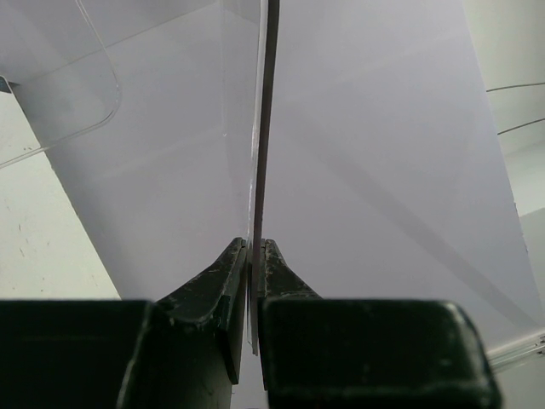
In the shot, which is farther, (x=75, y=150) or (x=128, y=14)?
(x=75, y=150)

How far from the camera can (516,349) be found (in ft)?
2.792

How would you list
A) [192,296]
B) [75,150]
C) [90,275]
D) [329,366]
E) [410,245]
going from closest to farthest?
[329,366] < [192,296] < [90,275] < [75,150] < [410,245]

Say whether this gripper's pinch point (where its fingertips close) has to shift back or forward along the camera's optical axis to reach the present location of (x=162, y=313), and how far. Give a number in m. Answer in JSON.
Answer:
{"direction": "back", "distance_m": 0.112}

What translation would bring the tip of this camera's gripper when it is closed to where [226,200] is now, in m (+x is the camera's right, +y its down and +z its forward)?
(-0.087, -0.033, 0.628)

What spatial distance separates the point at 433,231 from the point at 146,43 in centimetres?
78.1

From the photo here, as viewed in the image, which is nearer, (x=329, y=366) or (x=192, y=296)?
(x=329, y=366)

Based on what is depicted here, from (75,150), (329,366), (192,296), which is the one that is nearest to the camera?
(329,366)

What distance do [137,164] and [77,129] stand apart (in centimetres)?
15.3

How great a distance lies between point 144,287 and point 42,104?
18.60 inches

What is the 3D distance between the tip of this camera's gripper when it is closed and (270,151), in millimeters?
625

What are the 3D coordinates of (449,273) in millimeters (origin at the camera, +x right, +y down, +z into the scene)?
(453, 161, 820)

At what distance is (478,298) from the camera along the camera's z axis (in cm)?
83.5

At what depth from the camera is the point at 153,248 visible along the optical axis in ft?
2.601

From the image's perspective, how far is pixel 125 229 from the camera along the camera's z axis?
2.565 ft

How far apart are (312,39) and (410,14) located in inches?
8.52

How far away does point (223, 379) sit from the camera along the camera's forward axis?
0.218ft

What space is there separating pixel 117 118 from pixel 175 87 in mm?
148

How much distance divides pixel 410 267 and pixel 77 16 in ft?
3.005

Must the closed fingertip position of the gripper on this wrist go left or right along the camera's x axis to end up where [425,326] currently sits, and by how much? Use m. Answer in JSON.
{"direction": "right", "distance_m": 0.021}

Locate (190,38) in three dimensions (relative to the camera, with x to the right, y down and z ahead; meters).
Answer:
(-0.163, -0.363, 0.713)

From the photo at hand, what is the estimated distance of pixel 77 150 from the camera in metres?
0.748

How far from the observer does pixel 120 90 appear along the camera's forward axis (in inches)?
28.70

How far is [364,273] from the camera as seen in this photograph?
2.672 feet

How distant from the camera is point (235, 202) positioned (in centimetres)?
77.9

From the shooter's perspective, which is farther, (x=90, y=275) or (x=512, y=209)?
(x=512, y=209)

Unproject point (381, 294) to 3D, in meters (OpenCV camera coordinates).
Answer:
(0.287, 0.215, 0.826)
